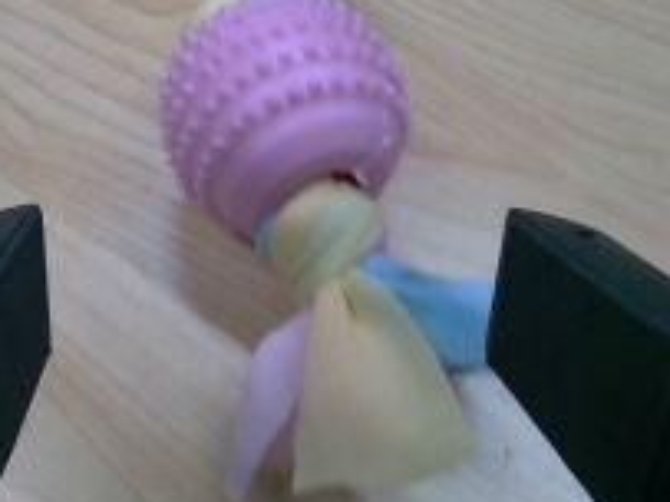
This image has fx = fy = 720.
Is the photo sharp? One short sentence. No, the photo is soft and somewhat blurry.
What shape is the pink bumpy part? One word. Round
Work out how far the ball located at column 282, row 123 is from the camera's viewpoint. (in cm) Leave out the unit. 14.4
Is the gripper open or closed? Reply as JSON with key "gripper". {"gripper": "open"}
